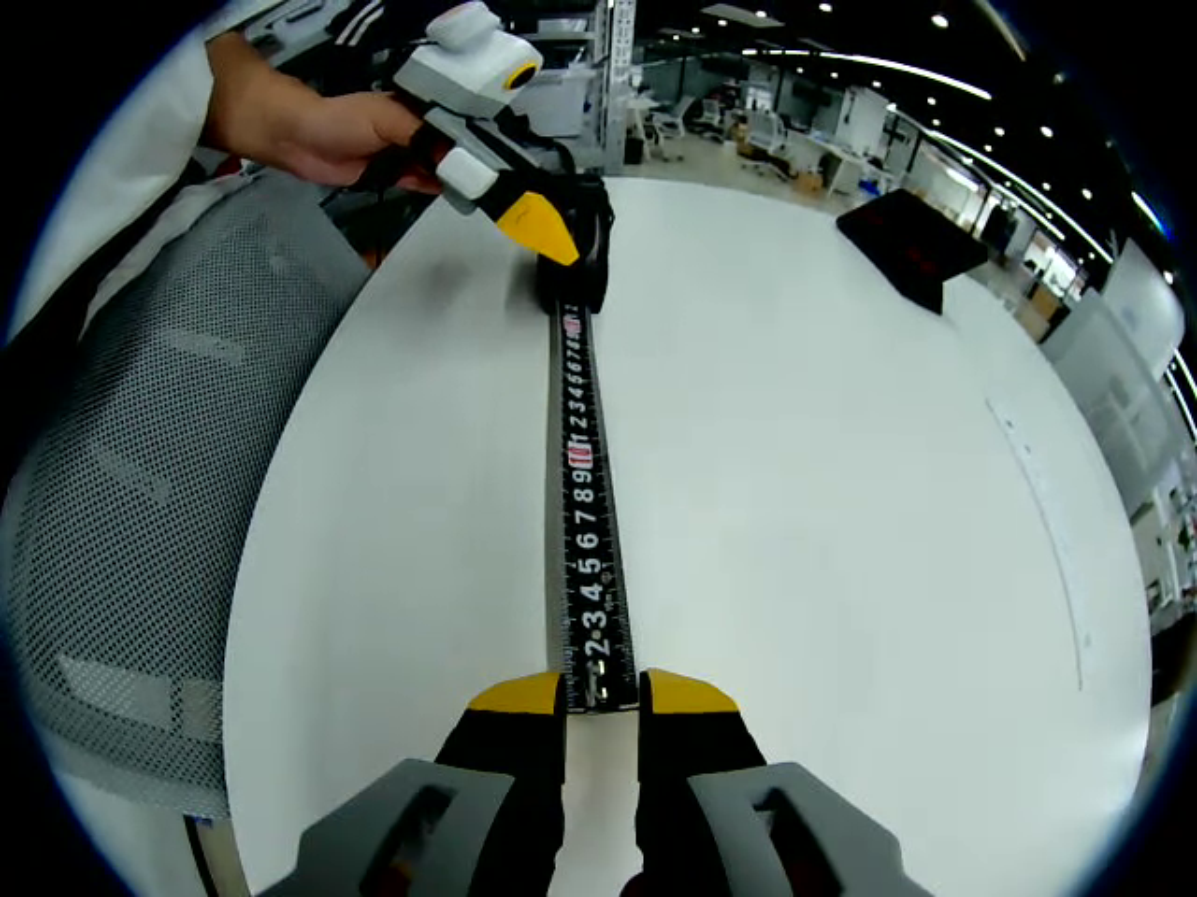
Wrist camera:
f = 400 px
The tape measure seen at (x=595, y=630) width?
Best guess: 2.3 centimetres.
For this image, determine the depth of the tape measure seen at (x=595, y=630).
12.5 centimetres or so.
